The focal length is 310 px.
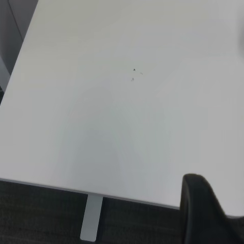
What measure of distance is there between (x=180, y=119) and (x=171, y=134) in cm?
3.4

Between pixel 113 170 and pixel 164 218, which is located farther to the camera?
pixel 164 218

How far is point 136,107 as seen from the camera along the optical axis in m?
0.54

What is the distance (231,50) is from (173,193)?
0.30 m

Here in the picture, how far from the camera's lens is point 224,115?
536mm

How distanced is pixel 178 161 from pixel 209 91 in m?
0.14

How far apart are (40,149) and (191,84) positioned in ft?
0.94

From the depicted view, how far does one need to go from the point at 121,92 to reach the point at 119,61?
0.223ft

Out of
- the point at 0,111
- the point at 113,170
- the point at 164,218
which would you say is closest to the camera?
the point at 113,170

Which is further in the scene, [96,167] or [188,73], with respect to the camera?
[188,73]

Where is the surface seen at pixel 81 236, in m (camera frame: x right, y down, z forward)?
(-0.173, 0.484, 1.317)

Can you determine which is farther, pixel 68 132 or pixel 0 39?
pixel 0 39

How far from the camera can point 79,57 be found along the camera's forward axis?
1.925ft

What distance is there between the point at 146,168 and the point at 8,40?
18.34 inches

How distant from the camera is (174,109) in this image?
54.0cm

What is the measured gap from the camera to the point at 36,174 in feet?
1.60

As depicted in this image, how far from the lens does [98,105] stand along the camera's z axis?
1.775 feet

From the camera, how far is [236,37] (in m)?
0.61

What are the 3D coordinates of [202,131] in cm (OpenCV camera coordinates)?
(13.3, 1.6, 52.2)

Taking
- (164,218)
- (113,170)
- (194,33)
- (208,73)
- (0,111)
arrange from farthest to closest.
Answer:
(164,218) → (194,33) → (208,73) → (0,111) → (113,170)

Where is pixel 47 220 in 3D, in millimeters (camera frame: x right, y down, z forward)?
(-326, 435, 1369)

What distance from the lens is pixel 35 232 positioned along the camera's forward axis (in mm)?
1345

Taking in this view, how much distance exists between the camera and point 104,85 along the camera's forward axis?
0.56m
